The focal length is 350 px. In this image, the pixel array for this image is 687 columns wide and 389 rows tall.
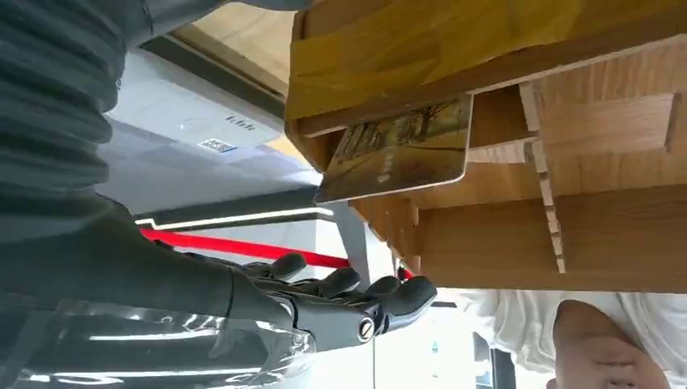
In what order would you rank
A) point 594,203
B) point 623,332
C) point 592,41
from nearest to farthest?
point 592,41, point 594,203, point 623,332

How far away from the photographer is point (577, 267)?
0.723ft

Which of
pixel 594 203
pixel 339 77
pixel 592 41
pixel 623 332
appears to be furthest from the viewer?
pixel 623 332

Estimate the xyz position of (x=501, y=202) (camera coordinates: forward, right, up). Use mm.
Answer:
(259, 117, -4)

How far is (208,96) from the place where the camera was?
22.1cm

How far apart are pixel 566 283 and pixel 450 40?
0.579ft

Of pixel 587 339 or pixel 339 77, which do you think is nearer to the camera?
pixel 339 77

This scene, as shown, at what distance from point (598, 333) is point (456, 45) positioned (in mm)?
705

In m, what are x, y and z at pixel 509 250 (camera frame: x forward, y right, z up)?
(0.245, 0.116, -0.038)

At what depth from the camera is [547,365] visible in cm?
70.2

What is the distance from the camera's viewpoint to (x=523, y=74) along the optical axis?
0.382 ft

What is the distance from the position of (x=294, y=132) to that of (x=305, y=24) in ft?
0.193

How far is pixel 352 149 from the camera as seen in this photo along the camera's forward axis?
0.470 ft

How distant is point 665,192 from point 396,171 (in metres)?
0.195

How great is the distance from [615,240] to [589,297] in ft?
1.810

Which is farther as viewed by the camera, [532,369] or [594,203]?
[532,369]

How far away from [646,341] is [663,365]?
0.037 meters

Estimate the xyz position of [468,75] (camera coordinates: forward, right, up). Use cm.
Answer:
(12.7, 4.5, 4.4)

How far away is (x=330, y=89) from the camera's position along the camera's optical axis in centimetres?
16.3

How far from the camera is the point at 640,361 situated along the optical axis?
560mm

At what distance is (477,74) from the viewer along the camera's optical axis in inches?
4.92

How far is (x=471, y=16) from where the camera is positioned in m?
0.131
